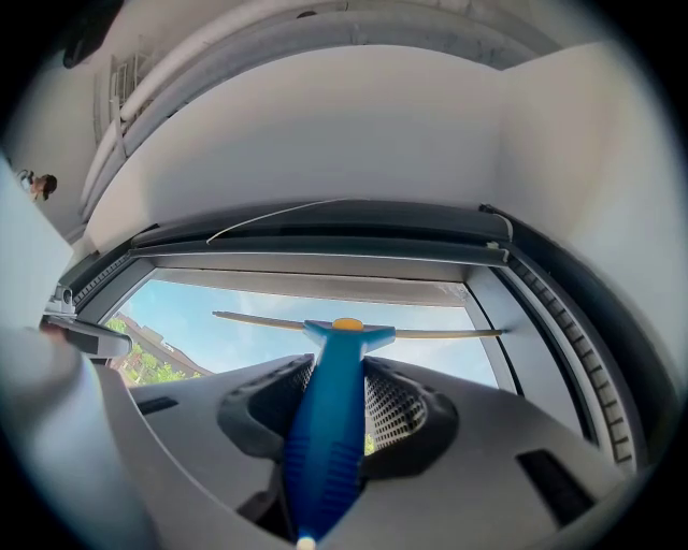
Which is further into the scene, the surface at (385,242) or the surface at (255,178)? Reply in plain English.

The surface at (255,178), it's more distant.

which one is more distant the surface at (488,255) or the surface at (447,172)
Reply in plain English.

The surface at (447,172), I'd say.

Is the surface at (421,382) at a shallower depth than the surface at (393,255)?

yes

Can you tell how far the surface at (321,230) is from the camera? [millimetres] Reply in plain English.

Roughly 178 millimetres.

